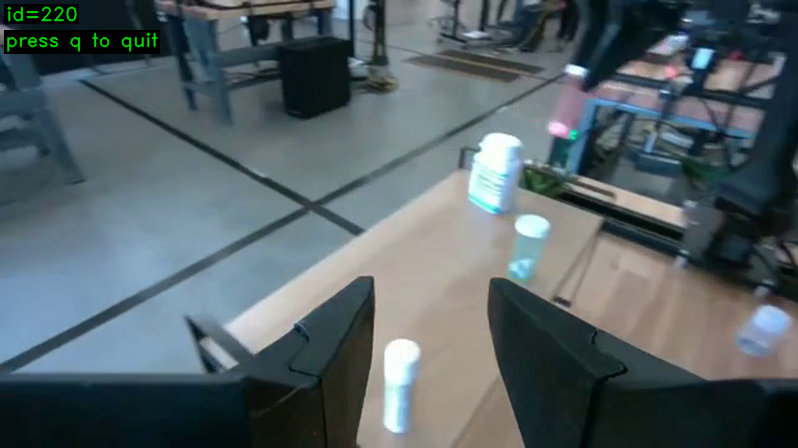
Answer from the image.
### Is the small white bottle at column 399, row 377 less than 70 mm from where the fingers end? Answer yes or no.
No

